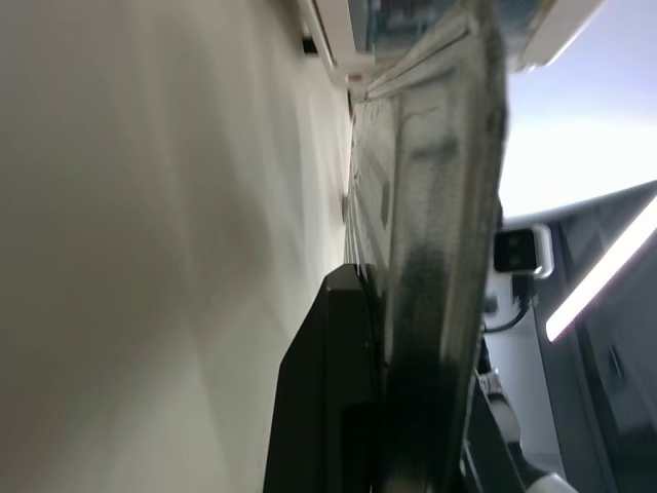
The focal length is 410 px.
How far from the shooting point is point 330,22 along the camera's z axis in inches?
9.02

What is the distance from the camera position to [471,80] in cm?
4.7

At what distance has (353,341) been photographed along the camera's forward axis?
6.5 cm

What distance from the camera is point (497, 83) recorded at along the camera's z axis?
4.4cm

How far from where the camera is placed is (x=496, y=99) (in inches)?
1.75

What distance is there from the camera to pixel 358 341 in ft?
0.213

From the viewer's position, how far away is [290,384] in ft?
0.207
